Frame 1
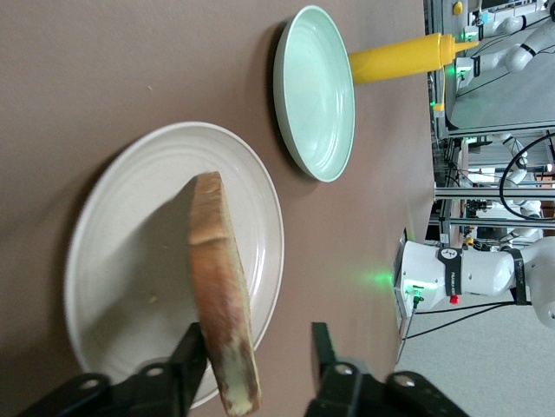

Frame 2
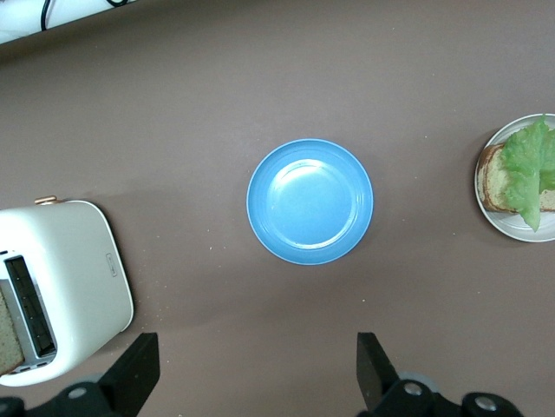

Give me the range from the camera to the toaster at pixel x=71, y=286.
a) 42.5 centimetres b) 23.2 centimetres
a)
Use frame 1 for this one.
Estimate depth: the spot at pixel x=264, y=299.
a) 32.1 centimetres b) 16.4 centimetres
a)
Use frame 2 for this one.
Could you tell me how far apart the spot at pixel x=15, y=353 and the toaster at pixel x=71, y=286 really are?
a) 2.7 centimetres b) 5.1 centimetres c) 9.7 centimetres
c)
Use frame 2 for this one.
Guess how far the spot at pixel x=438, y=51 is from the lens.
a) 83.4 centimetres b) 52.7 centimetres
b)
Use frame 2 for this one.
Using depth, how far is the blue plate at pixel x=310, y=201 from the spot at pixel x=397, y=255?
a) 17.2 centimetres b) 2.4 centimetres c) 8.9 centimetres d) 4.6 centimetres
a)
